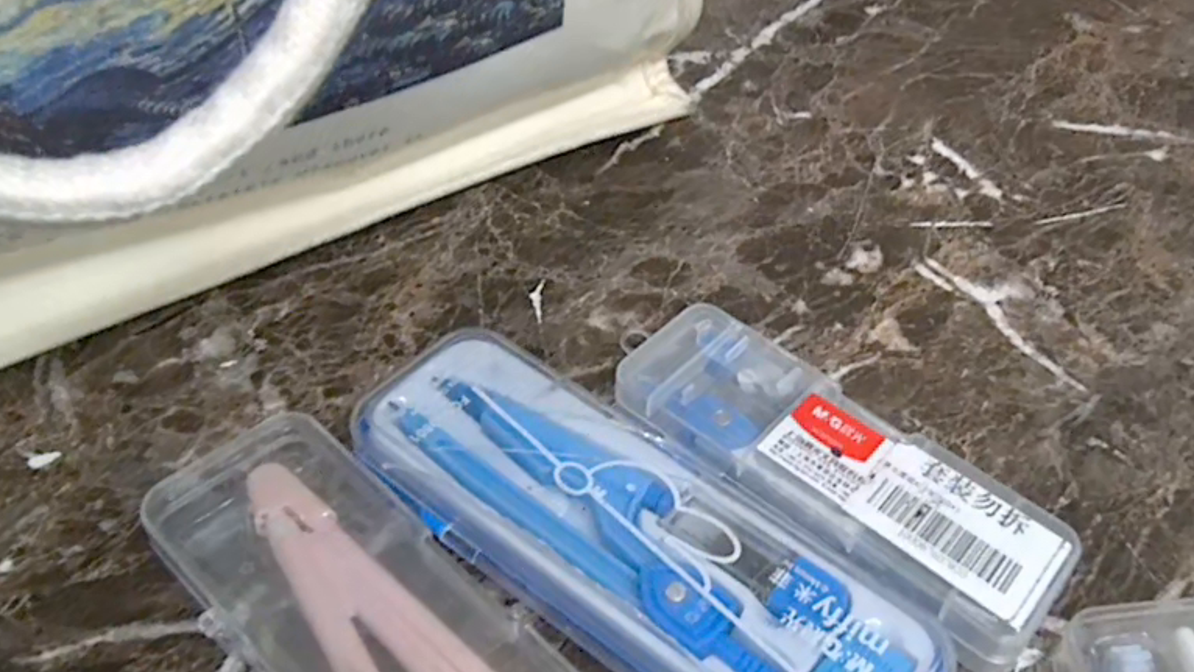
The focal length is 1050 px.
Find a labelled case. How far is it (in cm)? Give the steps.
Location: (962, 546)
Endpoints: (661, 329), (1045, 617)
Size in the image = √((1045 - 661)² + (617 - 329)²) = 480 px
Physical size ≈ 12.4 cm
Depth = focal length · physical size / size in the image = 1050 · 12.4 / 480 = 27.1 cm
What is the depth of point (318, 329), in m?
0.306
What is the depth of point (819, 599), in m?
0.240
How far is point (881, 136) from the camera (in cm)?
40.1
